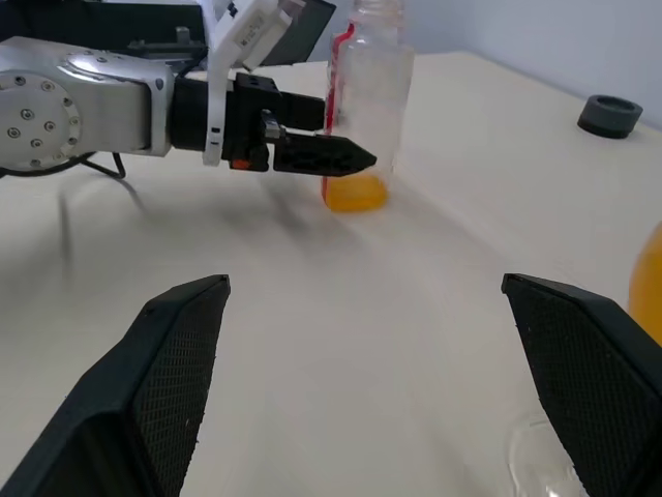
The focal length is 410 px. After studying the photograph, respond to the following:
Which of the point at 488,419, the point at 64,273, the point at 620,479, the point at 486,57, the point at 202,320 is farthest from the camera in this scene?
the point at 486,57

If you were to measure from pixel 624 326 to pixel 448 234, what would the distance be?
272 millimetres

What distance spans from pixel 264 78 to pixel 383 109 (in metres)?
0.094

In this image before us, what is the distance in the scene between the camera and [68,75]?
0.237 meters

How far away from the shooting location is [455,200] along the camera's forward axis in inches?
14.83

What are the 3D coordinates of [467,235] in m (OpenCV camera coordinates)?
(0.118, -0.011, 0.337)

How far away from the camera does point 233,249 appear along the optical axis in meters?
0.301

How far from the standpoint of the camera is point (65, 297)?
0.842 feet

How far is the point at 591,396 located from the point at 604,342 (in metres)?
0.010

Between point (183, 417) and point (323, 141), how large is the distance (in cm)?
24.6

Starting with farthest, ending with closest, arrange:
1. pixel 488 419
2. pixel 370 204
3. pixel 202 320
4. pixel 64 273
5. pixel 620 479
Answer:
1. pixel 370 204
2. pixel 64 273
3. pixel 488 419
4. pixel 202 320
5. pixel 620 479

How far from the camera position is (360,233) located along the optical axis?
328 mm

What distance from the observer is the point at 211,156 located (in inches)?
11.28

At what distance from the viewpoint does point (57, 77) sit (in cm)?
23.3

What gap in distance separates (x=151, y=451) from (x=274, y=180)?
13.17 inches

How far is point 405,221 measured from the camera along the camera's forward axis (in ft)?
1.137

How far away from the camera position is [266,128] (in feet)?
0.877

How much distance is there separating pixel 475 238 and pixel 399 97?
129 millimetres

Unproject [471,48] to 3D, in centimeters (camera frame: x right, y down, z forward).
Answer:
(29.1, -40.0, 80.3)

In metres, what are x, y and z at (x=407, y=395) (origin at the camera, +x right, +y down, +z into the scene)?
(0.044, 0.079, 0.220)

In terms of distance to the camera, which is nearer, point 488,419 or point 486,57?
point 488,419

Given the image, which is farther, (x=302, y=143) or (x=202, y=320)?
(x=302, y=143)
